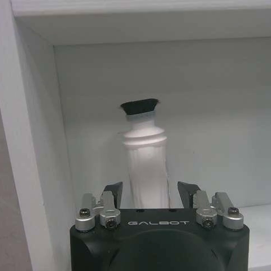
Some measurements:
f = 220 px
- Quick one: depth of the point at column 169, row 85? Report lengths in cm. Number only.
= 23.5
- distance from camera to the bottle near column 146, row 157? Report lengths in cm. Number only.
= 18.2
- The point at column 235, row 167 is it farther from camera than the point at column 79, row 57?
= Yes
- Depth reading at the point at column 220, row 131? Report lengths in cm. Number only.
= 24.8
